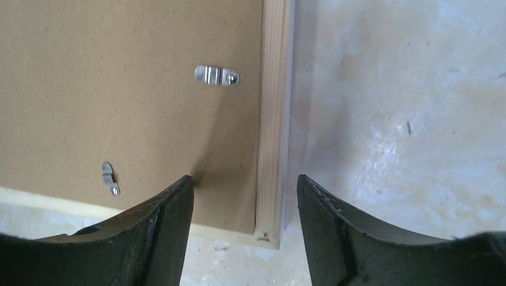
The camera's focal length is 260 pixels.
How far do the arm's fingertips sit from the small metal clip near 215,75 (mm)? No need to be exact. 60 millimeters.
